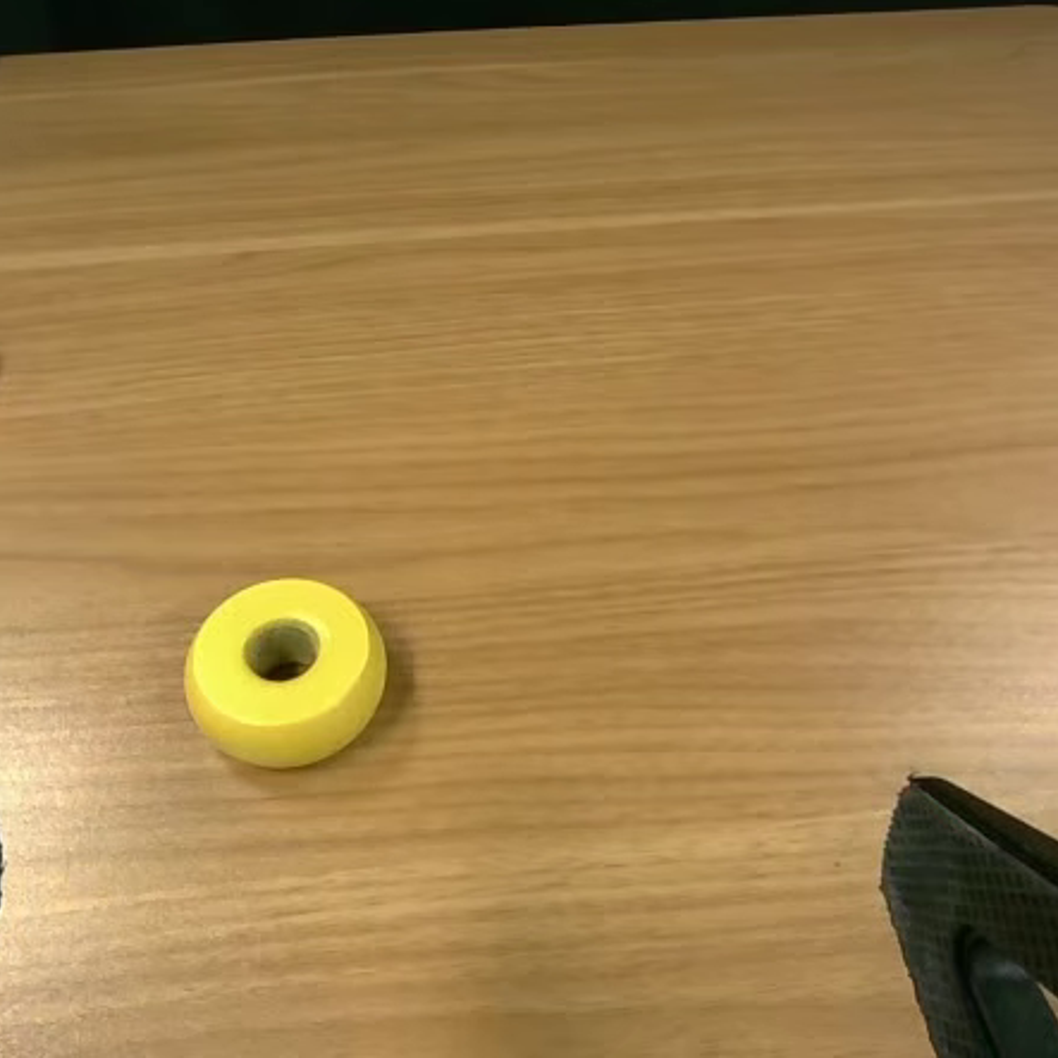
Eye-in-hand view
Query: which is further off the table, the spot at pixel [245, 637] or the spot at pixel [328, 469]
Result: spot at pixel [245, 637]
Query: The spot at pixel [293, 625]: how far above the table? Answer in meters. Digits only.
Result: 0.020
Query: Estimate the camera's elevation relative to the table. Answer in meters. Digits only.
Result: 0.208
